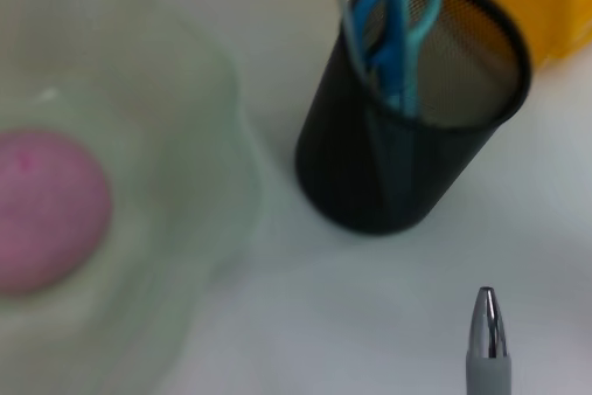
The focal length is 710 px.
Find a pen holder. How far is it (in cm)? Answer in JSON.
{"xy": [406, 139], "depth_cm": 28.4}
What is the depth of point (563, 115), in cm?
42.1
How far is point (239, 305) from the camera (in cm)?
32.2
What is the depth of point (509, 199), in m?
0.38
